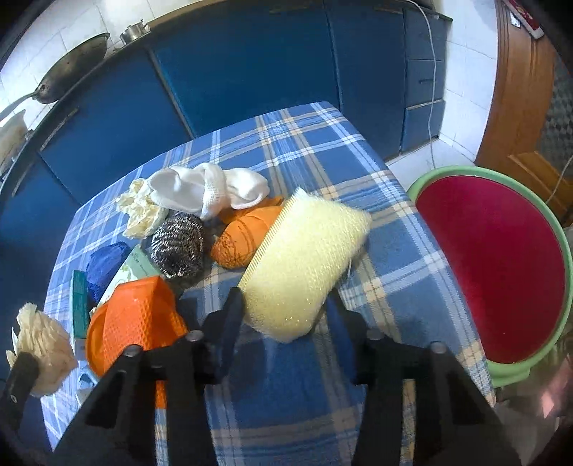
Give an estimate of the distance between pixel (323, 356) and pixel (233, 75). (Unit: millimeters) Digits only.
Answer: 573
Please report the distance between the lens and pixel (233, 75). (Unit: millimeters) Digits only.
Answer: 418
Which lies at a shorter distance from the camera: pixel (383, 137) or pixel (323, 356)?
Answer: pixel (323, 356)
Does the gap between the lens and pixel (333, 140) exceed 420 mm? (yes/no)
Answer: No
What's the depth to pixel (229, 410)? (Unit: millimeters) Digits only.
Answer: 99
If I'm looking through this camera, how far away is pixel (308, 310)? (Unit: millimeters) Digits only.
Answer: 111
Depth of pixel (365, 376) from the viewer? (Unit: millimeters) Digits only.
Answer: 61
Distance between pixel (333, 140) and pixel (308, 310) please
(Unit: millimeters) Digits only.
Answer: 184
